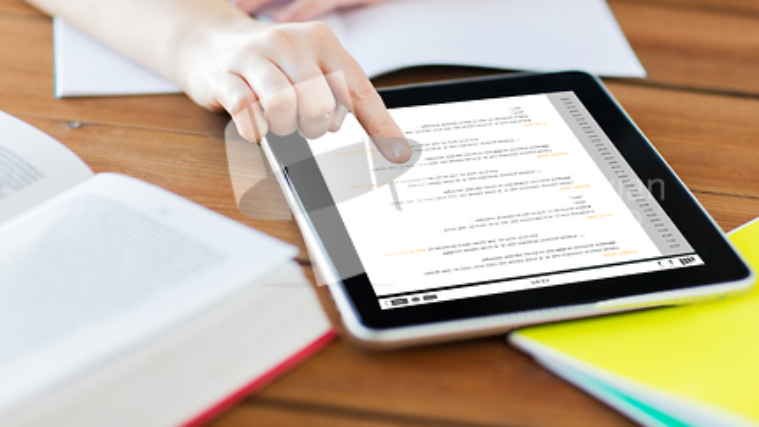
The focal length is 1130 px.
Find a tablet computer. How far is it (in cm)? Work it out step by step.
Pixel: (498, 213)
Edge pixels: (290, 206), (712, 220)
Apparent size = √((712 − 290)² + (220 − 206)²) = 422 px
Actual size ≈ 20.3 cm
Depth = focal length × actual size ÷ apparent size = 1130 × 20.3 ÷ 422 = 54.4 cm
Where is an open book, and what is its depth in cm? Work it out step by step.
Pixel: (392, 27)
Edge pixels: (55, 32), (614, 27)
Apparent size = √((614 − 55)² + (32 − 27)²) = 559 px
Actual size ≈ 36.5 cm
Depth = focal length × actual size ÷ apparent size = 1130 × 36.5 ÷ 559 = 73.8 cm
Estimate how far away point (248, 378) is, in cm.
48.1
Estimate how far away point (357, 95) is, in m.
0.591
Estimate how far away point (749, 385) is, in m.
0.480
